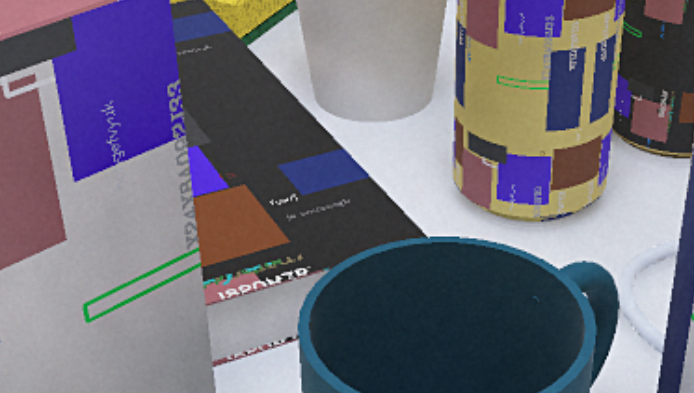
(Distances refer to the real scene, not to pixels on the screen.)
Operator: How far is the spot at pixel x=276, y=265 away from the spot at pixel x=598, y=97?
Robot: Approx. 0.146 meters.
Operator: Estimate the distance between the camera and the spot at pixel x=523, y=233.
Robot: Approx. 0.525 meters.
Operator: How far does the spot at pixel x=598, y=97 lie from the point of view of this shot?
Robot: Approx. 0.503 meters.
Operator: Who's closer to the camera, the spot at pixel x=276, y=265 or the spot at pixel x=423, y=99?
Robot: The spot at pixel x=276, y=265.
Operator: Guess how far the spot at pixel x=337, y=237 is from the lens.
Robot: Approx. 0.476 meters.
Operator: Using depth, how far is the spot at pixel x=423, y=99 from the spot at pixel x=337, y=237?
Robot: Approx. 0.155 meters.
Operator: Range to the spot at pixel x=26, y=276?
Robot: Approx. 0.323 meters.
